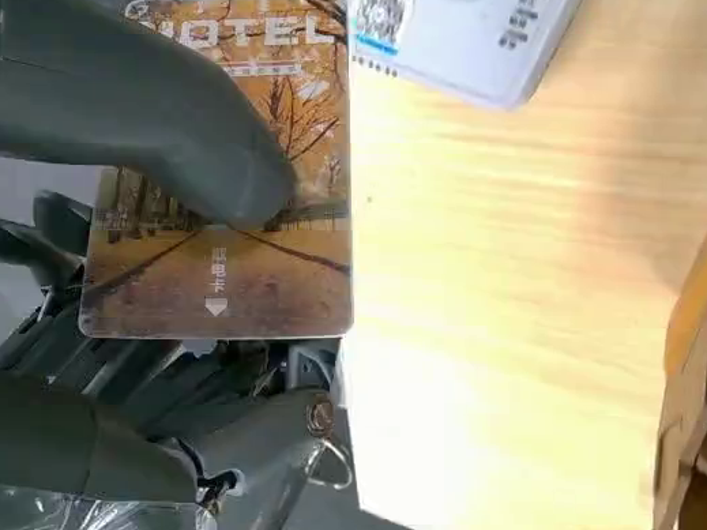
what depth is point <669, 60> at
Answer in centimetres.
23.9 cm
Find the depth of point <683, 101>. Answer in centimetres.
24.6 cm
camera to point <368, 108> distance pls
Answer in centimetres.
29.3 cm
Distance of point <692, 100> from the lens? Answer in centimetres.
24.5 cm
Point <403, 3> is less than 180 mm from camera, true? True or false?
false
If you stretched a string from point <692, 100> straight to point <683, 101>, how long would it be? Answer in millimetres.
3 mm
